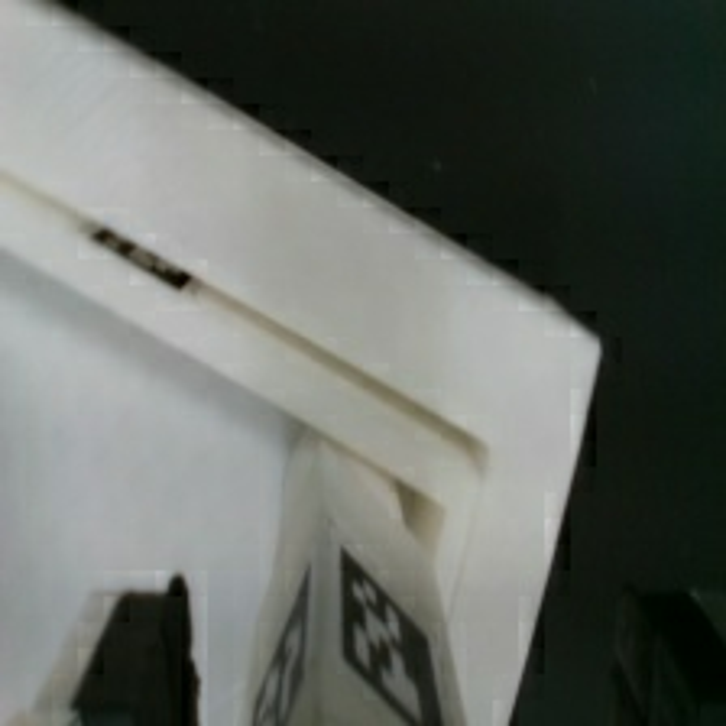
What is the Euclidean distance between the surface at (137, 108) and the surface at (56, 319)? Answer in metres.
I'd say 0.051 m.
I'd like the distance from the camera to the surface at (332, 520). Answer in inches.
The camera is 3.8 in from the surface at (332, 520).
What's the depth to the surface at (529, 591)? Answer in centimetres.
Roughly 12.2 cm.
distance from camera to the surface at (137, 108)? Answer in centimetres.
It's about 10.2 cm away.
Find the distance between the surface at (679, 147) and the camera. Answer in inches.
It's roughly 5.5 in from the lens.
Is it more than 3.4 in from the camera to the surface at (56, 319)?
Yes.
